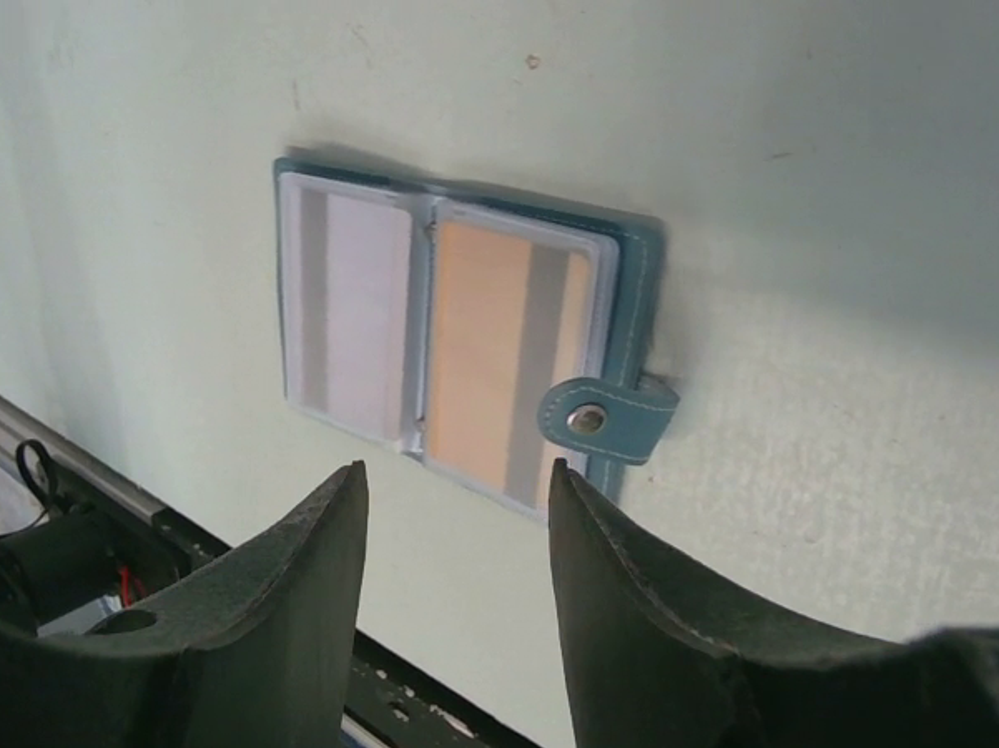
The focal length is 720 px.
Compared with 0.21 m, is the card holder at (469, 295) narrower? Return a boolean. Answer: True
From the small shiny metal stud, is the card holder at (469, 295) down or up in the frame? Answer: Up
